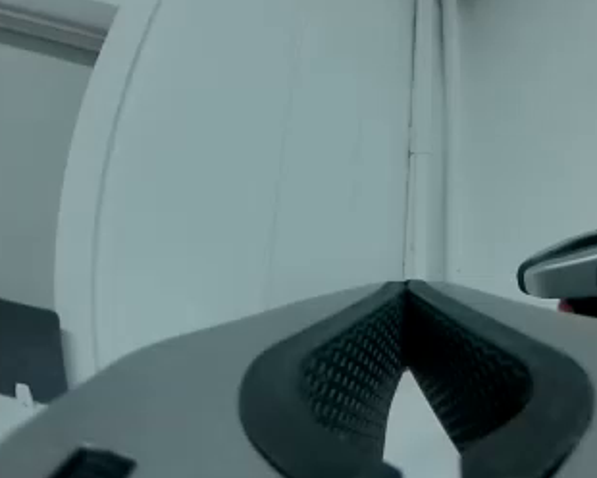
> i need the depth for point (549, 133)
[1] 77.1 centimetres [2] 20.0 centimetres [3] 49.2 centimetres [4] 31.4 centimetres
1
> For this image, is the camera closer to point (166, 147) or not, when compared with point (363, 22)?
[1] Yes [2] No
1
> What is the depth value of point (332, 91)?
[1] 95.2 centimetres [2] 203.6 centimetres
1
> Point (332, 230) is how far from the camera?
[1] 44.9 centimetres [2] 100.1 centimetres [3] 67.0 centimetres [4] 30.1 centimetres
2
> Estimate the camera's range to point (503, 18).
[1] 53.0 centimetres [2] 85.6 centimetres
2
